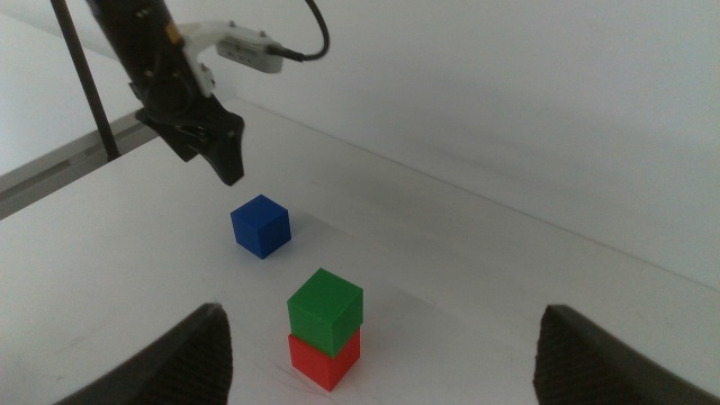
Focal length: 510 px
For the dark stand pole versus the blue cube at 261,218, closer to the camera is the blue cube.
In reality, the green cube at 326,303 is 70 mm wide.
